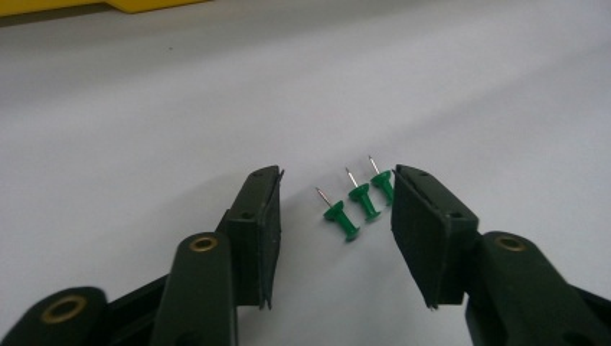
- In this image, which is closer: the white table at [180, 108] or the point at [594, 149]?
- the white table at [180, 108]
- Find the depth of the point at [216, 255]. I need it in cm.
- 6.4 centimeters
- Estimate, in the real 3D scene, the distance from the white table at [180, 108] to the point at [433, 273]. I need it in cm.
- 11.6 centimeters
